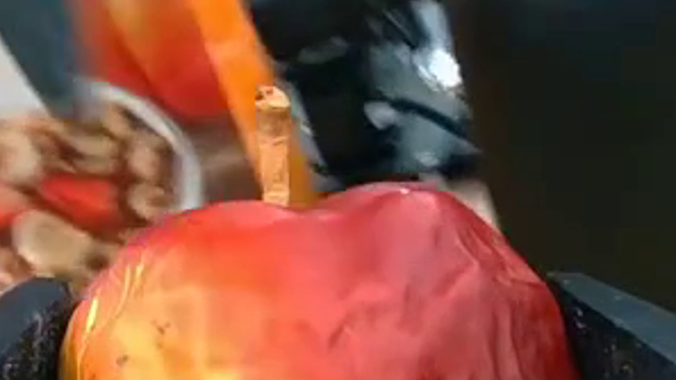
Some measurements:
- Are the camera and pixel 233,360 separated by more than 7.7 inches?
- no
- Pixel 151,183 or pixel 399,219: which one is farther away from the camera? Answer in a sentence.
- In terms of distance to the camera, between pixel 151,183 and pixel 399,219 the larger belongs to pixel 151,183.
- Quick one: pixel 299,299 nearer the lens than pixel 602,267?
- yes
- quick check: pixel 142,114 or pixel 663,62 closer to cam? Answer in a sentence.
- Checking pixel 142,114 against pixel 663,62, the one with less depth is pixel 663,62.
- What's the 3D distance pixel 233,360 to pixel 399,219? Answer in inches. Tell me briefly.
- The straight-line distance between pixel 233,360 and pixel 399,219 is 1.1 inches.
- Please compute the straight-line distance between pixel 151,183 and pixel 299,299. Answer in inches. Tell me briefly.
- The distance from pixel 151,183 to pixel 299,299 is 7.2 inches.
